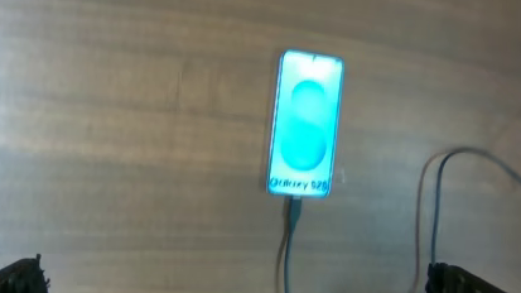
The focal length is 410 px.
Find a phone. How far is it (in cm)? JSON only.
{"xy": [309, 72], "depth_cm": 42.0}
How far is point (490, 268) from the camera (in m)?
0.509
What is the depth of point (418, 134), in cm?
47.1
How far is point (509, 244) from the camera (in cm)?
51.6
